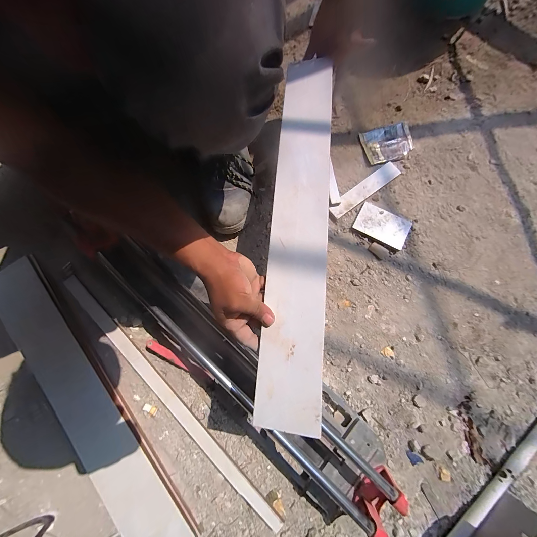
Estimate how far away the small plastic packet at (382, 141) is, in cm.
53.8
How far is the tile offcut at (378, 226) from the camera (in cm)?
49.2
